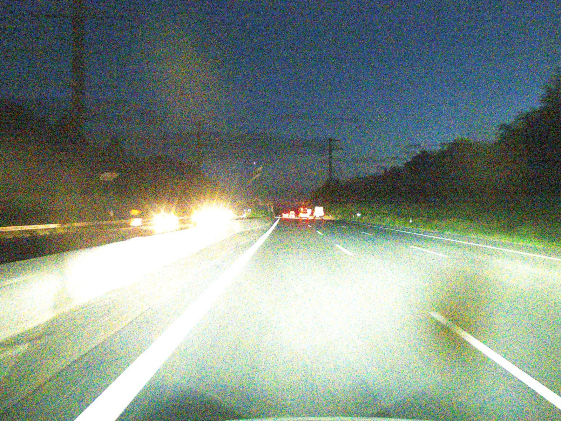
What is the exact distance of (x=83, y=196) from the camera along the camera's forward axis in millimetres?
73353

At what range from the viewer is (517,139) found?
1805 inches

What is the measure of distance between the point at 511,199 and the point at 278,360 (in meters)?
39.6

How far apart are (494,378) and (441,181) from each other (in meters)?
64.2

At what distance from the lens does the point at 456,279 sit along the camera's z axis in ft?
42.3

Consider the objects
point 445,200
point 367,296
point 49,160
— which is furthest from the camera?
point 49,160

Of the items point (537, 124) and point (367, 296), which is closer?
point (367, 296)

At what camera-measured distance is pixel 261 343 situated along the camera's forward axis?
21.4 feet

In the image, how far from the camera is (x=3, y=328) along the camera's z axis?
22.2 ft

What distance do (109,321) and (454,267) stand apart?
10815 millimetres

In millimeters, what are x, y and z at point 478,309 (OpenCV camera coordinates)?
(3167, 1509, 8951)

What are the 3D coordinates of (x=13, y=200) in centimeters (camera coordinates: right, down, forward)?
(-2393, -89, 5188)

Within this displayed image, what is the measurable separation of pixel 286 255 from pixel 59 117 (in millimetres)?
67997

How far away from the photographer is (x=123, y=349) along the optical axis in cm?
631

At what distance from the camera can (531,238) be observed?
29.6 meters

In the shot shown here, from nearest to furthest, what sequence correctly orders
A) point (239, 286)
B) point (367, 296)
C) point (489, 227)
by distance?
1. point (367, 296)
2. point (239, 286)
3. point (489, 227)

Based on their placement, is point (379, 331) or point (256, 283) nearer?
point (379, 331)

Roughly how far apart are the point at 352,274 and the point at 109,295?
5949 mm

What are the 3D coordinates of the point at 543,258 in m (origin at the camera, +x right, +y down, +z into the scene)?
(9.20, 1.60, 19.42)

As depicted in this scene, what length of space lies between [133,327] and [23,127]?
6659cm

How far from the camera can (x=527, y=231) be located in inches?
1190

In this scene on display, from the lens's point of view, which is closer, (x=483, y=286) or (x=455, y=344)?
(x=455, y=344)

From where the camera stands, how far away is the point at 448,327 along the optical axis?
7562 mm
